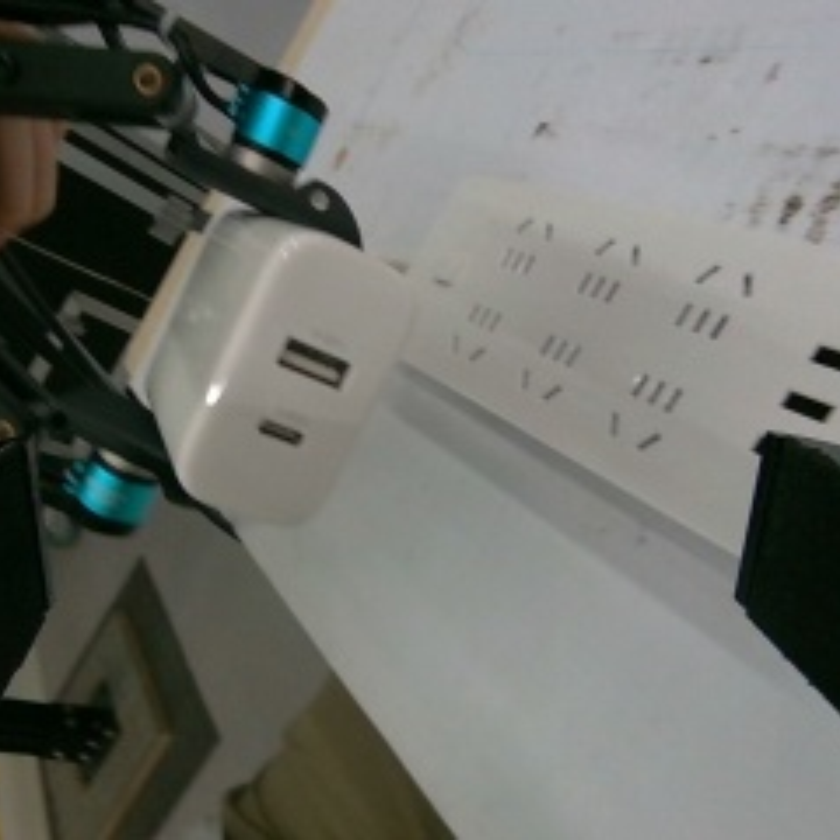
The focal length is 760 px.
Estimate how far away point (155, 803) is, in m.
1.698
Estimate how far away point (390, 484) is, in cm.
34.8
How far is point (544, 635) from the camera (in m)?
0.263
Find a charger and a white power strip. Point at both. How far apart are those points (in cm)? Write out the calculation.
Charger: pixel (267, 344), depth ≈ 11.7 cm
White power strip: pixel (659, 337), depth ≈ 23.7 cm
Offset across the image ≈ 11.6 cm
Depth offset = 23.7 - 11.7 = 12.0 cm
Total distance = sqrt(offset across the image^2 + depth offset^2) = sqrt(11.6^2 + 12.0^2) = 16.7 cm
